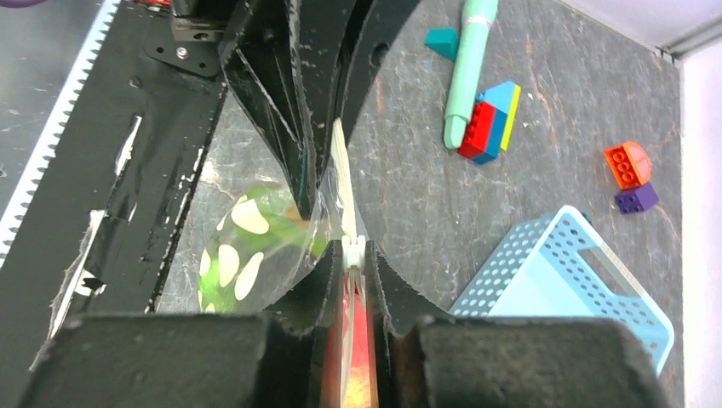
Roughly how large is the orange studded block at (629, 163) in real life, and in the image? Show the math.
Actual size ≈ 6.4 cm
Opposite edges: (620, 145), (640, 186)
Size in pixels = √((640 - 620)² + (186 - 145)²) = 46 px
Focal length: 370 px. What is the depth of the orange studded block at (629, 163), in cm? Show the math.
Distance from the camera = focal length × actual size / size in pixels = 370 × 6.4 / 46 = 51.5 cm
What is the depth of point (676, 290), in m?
0.553
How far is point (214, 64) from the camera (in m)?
0.371
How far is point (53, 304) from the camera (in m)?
0.299
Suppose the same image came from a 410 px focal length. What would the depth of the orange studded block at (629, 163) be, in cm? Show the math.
Distance from the camera = focal length × actual size / size in pixels = 410 × 6.4 / 46 = 57.0 cm
